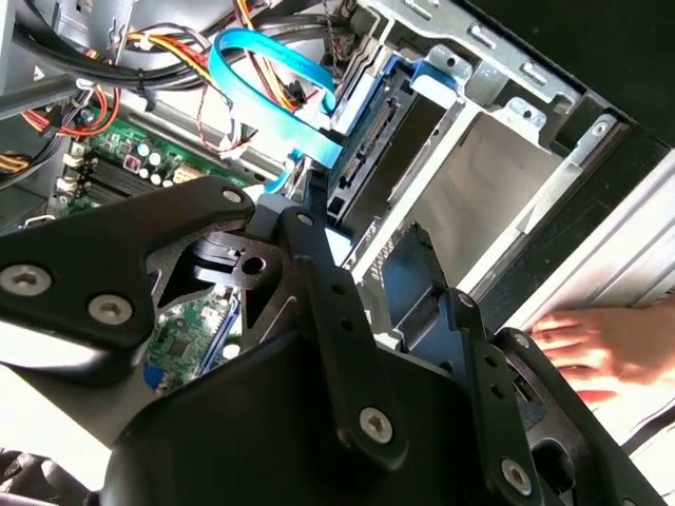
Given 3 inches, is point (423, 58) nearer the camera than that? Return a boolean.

False

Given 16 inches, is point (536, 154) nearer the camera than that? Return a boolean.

True

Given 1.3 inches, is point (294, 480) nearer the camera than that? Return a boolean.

False

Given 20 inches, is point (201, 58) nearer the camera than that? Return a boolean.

True

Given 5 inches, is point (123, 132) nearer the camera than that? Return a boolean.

False

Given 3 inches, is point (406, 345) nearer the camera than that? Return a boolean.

False

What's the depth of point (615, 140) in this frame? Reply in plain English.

Maybe 5.8 inches.

